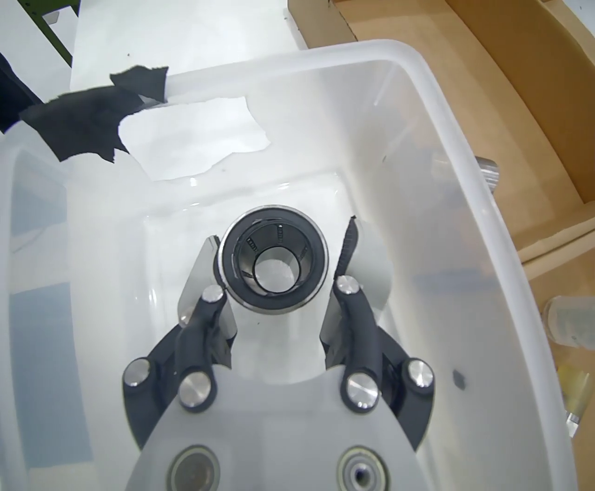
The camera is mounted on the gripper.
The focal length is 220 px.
Work out how far the spot at (508, 248) is from the camera's viewpoint. (in millimeters)
Answer: 85mm
From the camera's point of view, which is nearer: the spot at (227, 217) or the spot at (87, 15)?
Answer: the spot at (227, 217)
Which one is closer to the lens, the spot at (161, 29) or the spot at (137, 279), in this image?
Answer: the spot at (137, 279)
Looking at this photo, what's the depth of the spot at (62, 350)? (in millimeters)
Answer: 159mm
Length of the straight line joining the spot at (62, 350) and the spot at (137, 279)? (in millimeters)
Answer: 78mm
